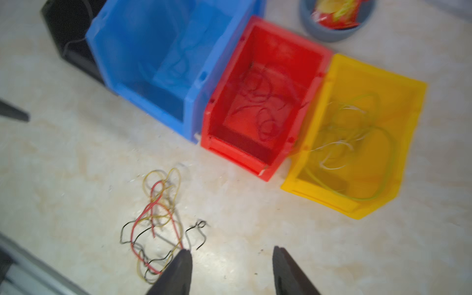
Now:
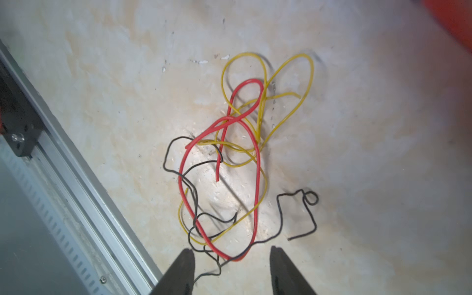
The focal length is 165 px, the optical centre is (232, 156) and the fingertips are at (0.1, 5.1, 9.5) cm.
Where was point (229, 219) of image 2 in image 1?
[166, 256]
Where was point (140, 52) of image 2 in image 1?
[93, 185]
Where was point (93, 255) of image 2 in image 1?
out of view
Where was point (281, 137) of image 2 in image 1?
[180, 201]
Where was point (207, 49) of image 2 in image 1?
[133, 174]
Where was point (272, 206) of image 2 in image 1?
[185, 237]
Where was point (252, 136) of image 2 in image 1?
[165, 208]
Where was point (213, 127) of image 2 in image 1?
[145, 210]
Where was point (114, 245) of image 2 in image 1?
out of view
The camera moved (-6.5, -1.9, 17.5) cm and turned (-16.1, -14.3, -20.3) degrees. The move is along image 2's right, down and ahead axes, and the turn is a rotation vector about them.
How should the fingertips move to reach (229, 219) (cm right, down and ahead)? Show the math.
Same point in image 1: (166, 256)
Lens distortion: small, but non-square pixels can throw off triangulation
Depth ≈ 16.8 cm
Right of the camera ≈ -0.3 cm
Down from the camera ≈ 5.9 cm
Offset = (right, down, depth) − fingertips = (-0.3, 5.9, 16.8) − (0.1, 5.1, 9.5) = (-0.4, 0.8, 7.3) cm
Between the fingers? no
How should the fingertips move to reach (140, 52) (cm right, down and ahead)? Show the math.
Same point in image 1: (93, 185)
Lens distortion: small, but non-square pixels can throw off triangulation
Depth ≈ 17.3 cm
Right of the camera ≈ -9.7 cm
Down from the camera ≈ -10.2 cm
Offset = (right, down, depth) − fingertips = (-9.7, -10.2, 17.3) − (0.1, 5.1, 9.5) = (-9.8, -15.3, 7.8) cm
Between the fingers? no
